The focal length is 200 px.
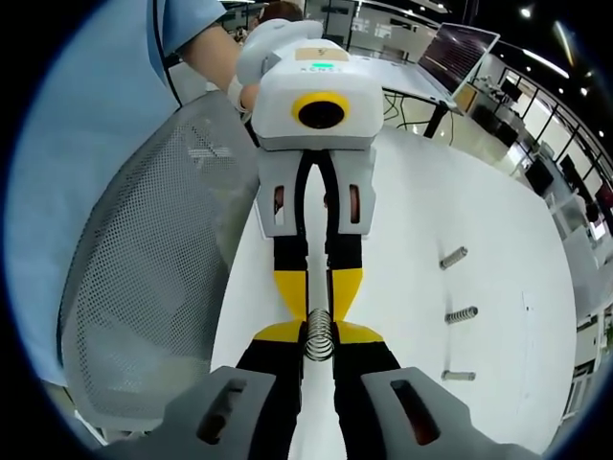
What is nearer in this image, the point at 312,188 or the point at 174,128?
the point at 174,128

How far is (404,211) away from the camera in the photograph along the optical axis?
1.048ft

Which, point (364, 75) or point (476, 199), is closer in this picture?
point (364, 75)

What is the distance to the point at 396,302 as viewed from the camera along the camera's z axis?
241 millimetres

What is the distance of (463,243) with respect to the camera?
11.71 inches

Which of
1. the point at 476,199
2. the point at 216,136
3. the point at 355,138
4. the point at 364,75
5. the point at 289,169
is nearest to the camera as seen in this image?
the point at 364,75

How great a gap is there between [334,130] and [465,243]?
338 mm

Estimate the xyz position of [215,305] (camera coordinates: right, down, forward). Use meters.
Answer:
(-0.141, 0.101, 0.252)

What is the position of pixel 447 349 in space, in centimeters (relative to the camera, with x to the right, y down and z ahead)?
(18.7, 16.1, 20.6)

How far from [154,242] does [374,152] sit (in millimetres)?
236

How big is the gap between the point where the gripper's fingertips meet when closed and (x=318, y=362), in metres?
0.112

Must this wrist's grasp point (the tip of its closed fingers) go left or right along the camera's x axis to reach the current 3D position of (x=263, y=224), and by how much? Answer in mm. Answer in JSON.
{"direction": "left", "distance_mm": 37}

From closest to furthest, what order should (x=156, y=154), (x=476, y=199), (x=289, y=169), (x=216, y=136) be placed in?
(x=289, y=169)
(x=156, y=154)
(x=216, y=136)
(x=476, y=199)

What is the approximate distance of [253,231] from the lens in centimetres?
27.8

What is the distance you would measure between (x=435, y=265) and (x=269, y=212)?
0.873ft

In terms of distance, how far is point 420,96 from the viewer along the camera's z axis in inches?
12.71

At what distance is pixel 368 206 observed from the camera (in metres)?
0.131

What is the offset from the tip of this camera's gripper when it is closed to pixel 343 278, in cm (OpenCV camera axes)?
(1.4, -3.4, 0.2)

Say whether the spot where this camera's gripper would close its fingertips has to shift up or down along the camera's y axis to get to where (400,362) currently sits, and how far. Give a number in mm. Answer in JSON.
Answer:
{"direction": "down", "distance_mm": 98}

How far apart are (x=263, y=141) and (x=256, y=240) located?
0.584ft

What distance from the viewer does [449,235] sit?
0.996 feet

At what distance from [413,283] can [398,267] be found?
3.1 cm

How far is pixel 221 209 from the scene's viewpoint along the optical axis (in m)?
0.272

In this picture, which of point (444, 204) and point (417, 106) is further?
point (417, 106)

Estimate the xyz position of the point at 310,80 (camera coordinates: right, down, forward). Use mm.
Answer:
(-2, -65, 69)

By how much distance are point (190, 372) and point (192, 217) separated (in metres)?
0.203

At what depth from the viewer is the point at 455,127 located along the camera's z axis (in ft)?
7.533
